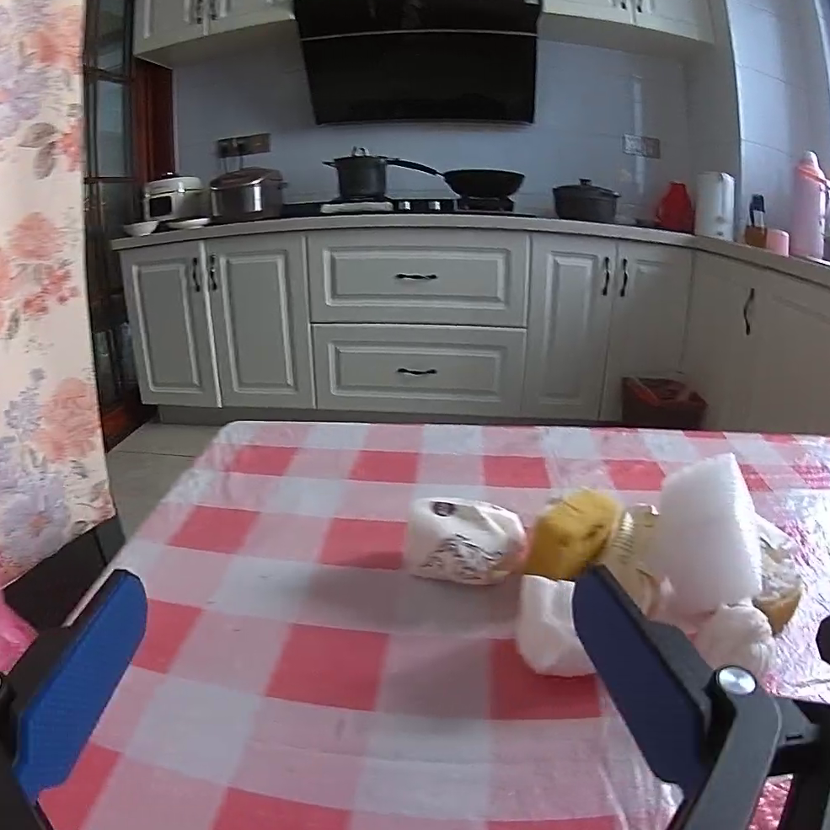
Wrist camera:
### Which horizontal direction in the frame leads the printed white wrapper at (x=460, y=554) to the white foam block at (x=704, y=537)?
right

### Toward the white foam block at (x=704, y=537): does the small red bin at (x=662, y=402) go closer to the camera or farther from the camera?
closer

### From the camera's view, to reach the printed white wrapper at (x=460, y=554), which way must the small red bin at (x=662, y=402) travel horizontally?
left

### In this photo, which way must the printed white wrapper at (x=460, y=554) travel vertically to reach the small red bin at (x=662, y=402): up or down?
up

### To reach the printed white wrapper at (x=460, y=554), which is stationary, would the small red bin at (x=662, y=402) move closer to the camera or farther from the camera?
closer

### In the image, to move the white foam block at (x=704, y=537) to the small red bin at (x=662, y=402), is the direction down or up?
up

